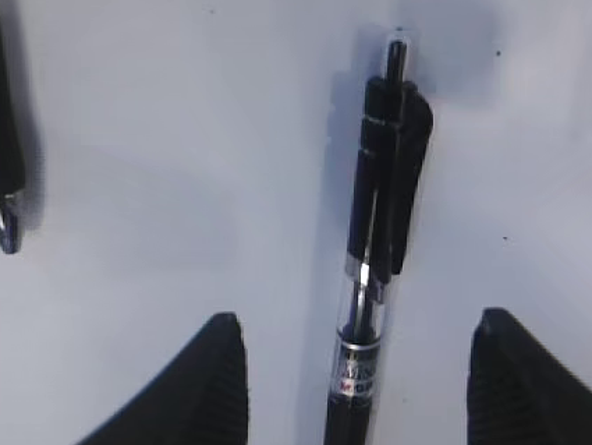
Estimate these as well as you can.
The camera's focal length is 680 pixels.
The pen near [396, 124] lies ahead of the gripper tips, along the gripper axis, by 4.3 cm.
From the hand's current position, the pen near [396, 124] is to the right.
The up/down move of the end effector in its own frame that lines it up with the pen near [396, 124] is 2.4 cm up.
